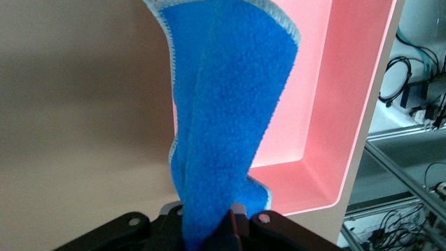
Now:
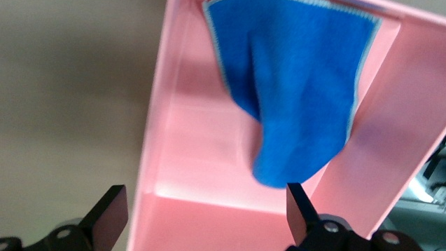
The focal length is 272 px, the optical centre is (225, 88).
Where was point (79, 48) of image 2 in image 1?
[96, 76]
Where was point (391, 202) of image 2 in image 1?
[357, 122]
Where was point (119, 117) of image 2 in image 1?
[140, 121]
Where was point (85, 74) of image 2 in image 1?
[105, 95]
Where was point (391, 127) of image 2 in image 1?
[345, 69]
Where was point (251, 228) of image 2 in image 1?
[266, 179]
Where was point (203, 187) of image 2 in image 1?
hidden
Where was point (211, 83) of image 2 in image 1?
hidden
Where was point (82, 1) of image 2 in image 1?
[90, 39]
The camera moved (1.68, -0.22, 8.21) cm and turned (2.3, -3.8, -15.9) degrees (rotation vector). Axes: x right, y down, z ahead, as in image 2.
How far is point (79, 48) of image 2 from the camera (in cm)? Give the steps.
In image 1: (96, 76)
Lens distortion: small
Without the rotation = (96, 76) rotated by (-2.3, 3.8, 15.9) degrees = (124, 56)
Shift in x = 124 - 79 = 45 px
Pixels from centre = 124 - 225 = -101 px
Depth = (focal length * move right - pixels from centre * move ahead) / shift = (272 * 1.68 - (-101) * 8.21) / 45 = (456.96 - (-829.21)) / 45 = 1286.17 / 45 = 28.6 cm
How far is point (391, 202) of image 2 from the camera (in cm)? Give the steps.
In image 1: (357, 122)
Lens distortion: small
Without the rotation = (357, 122) rotated by (-2.3, 3.8, 15.9) degrees = (364, 173)
Shift in y = 173 - 202 = -29 px
Pixels from centre = 173 - 88 = 85 px
Depth = (focal length * move down - pixels from centre * move ahead) / shift = (272 * (-0.22) - 85 * 8.21) / (-29) = (-59.84 - 697.85) / (-29) = -757.69 / (-29) = 26.1 cm
